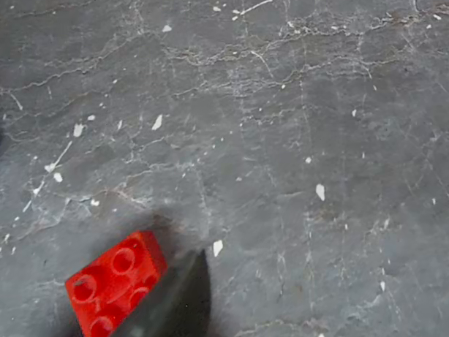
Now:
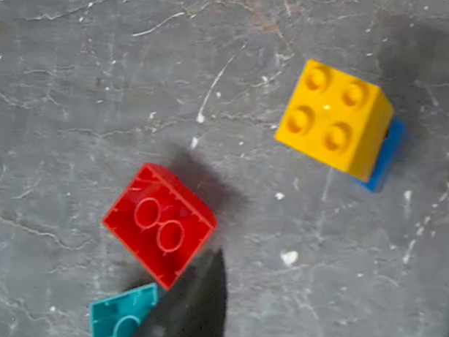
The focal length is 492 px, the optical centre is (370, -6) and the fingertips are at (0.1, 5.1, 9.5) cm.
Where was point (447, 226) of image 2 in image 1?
[30, 237]
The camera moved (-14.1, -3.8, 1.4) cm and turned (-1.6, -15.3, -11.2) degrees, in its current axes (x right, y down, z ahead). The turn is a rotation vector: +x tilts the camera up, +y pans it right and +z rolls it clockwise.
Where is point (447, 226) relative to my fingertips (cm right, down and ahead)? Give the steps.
In image 1: (30, 237)
Lens distortion: small
Without the rotation = (30, 237) rotated by (1.6, 15.3, 11.2) degrees = (167, 140)
Disparity in x = 167 - 447 = -280 px
Pixels from centre = 167 - 370 = -203 px
Depth = (focal length * move right - pixels from centre * move ahead) / disparity = (492 * (-14.1) - (-203) * 1.4) / (-280) = (-6937.2 - (-284.2)) / (-280) = -6653 / (-280) = 23.8 cm
Right of the camera ≈ 3.7 cm
Down from the camera ≈ 10.5 cm
Offset = (right, down, depth) - fingertips = (3.7, 10.5, 23.8) - (0.1, 5.1, 9.5) = (3.6, 5.4, 14.3) cm
Between the fingers? no
